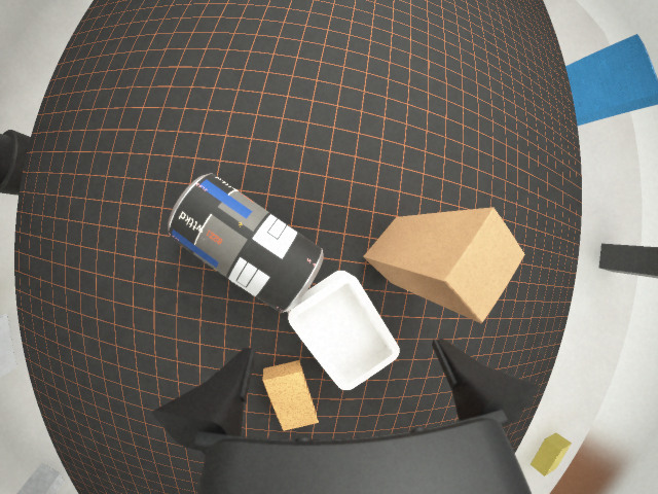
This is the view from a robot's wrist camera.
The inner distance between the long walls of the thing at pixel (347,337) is 58 mm.
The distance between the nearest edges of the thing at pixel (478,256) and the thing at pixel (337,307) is 22 mm.
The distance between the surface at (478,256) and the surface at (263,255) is 144 mm.
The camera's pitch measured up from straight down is 11 degrees.
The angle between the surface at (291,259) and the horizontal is 22 degrees.
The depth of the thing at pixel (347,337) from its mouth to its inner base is 21 mm.
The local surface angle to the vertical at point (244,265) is 71 degrees.
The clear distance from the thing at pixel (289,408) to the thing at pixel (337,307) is 20 mm.
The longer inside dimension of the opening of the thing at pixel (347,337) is 92 mm.
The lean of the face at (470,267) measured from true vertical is 90 degrees.
